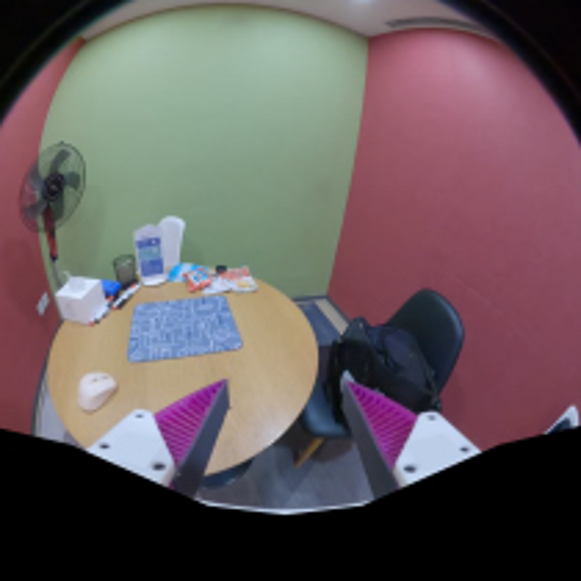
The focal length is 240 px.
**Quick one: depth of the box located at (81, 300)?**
Roughly 19.1 inches

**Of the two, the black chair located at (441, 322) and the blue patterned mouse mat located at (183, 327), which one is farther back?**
The black chair

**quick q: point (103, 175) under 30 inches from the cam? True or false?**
False

